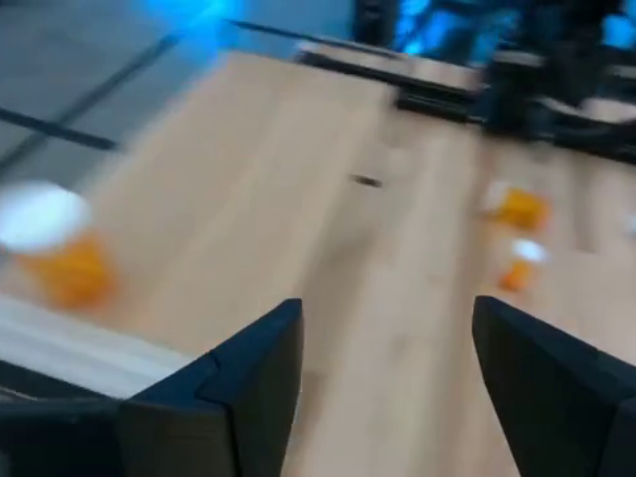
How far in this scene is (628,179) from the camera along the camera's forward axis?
0.611 m

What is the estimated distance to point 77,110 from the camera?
6.545ft

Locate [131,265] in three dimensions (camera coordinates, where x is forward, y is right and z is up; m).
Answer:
(0.302, -0.127, -0.019)

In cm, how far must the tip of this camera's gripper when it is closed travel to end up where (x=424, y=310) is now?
36.4

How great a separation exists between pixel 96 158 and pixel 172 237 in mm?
1693

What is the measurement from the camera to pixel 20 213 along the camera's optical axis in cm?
24.0

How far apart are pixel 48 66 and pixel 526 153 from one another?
2410 millimetres

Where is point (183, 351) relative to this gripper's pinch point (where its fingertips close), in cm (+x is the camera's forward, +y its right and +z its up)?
(15.4, -9.8, -4.8)

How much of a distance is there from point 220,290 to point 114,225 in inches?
3.94

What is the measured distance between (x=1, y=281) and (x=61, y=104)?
2.077 m

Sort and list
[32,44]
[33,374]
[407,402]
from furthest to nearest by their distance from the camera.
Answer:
[32,44] > [407,402] > [33,374]

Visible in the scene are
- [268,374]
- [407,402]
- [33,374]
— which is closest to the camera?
[268,374]

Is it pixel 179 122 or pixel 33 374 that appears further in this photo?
pixel 179 122

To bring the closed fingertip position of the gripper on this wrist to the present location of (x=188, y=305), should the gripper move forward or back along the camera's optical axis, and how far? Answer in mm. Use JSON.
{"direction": "forward", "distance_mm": 176}

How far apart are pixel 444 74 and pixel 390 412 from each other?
63.0 centimetres

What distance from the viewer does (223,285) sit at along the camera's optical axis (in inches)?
11.63

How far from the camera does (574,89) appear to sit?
1.447 ft

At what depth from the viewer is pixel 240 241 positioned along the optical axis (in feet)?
1.052

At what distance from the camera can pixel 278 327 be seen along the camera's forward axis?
86 mm

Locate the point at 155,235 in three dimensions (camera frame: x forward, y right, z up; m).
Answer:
(0.321, -0.118, 0.002)

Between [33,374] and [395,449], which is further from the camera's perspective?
[395,449]

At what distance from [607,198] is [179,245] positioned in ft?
1.911

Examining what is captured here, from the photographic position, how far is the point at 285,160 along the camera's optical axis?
1.246ft

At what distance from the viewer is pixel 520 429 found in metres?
0.080

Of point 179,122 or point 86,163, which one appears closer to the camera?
point 179,122

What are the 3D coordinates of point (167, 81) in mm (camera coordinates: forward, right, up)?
(2185, -742, 779)

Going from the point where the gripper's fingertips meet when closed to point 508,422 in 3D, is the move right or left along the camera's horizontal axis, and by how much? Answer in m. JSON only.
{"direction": "right", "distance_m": 0.021}
